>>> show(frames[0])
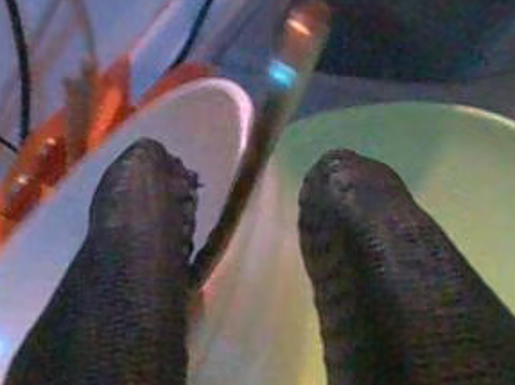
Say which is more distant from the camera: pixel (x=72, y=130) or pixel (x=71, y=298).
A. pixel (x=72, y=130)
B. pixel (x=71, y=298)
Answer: A. pixel (x=72, y=130)
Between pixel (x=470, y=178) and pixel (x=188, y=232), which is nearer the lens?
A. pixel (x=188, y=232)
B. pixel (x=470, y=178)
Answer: A. pixel (x=188, y=232)
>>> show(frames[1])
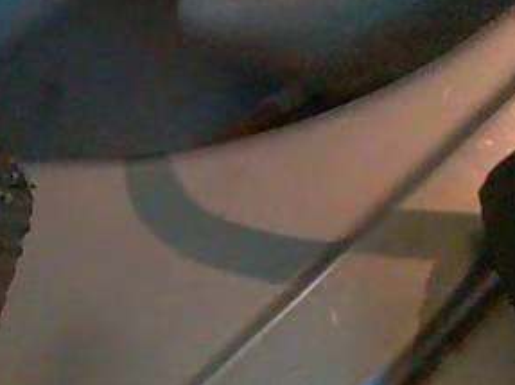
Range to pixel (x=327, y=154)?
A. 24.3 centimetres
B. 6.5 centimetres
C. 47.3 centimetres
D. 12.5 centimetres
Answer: D. 12.5 centimetres
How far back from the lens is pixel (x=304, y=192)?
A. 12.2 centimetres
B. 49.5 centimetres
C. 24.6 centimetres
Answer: A. 12.2 centimetres
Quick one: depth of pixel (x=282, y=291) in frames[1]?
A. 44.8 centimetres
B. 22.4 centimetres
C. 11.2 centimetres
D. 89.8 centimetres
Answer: C. 11.2 centimetres
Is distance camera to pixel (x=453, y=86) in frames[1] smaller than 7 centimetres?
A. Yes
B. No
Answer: B. No
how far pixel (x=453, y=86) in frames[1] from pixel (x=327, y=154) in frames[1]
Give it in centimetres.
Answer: 2.4 centimetres.
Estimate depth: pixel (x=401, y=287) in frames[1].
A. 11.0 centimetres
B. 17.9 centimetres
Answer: A. 11.0 centimetres
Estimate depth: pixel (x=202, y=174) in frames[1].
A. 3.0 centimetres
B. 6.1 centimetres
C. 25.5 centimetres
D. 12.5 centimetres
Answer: D. 12.5 centimetres
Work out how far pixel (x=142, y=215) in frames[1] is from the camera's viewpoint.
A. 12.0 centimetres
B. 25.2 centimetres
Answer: A. 12.0 centimetres
